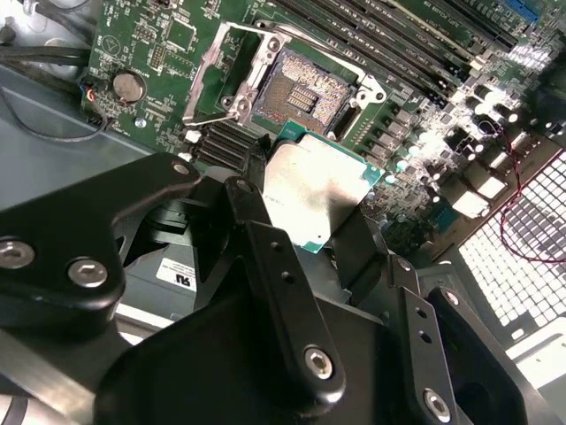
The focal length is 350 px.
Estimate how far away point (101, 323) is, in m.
0.061
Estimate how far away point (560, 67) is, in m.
0.234
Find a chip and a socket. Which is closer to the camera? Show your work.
Chip: at (314, 186), depth ~ 14.3 cm
Socket: at (305, 88), depth ~ 24.6 cm
Compare the depths: 14.3 < 24.6
Answer: chip
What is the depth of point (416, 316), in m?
0.092
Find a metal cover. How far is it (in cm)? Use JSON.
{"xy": [252, 81], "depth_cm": 23.9}
